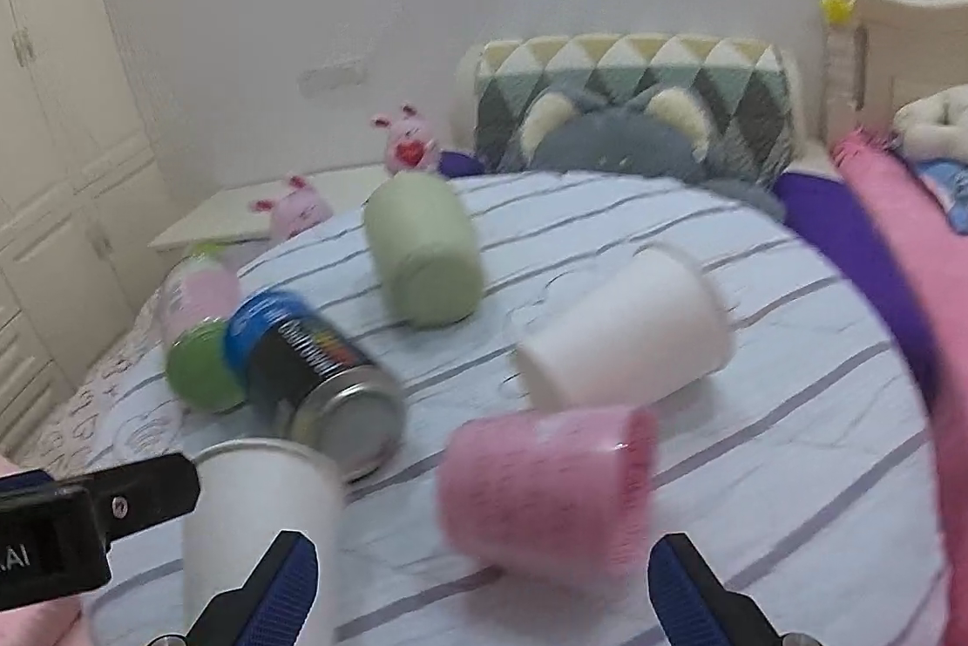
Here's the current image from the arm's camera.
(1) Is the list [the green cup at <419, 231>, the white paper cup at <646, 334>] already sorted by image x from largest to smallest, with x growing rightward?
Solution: no
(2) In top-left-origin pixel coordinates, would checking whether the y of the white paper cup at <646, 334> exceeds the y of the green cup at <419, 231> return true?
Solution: yes
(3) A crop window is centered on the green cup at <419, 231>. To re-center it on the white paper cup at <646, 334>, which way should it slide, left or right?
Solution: right
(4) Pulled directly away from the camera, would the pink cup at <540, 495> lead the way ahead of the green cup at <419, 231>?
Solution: no
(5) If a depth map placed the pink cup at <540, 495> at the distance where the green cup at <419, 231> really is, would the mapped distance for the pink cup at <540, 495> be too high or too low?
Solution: too high
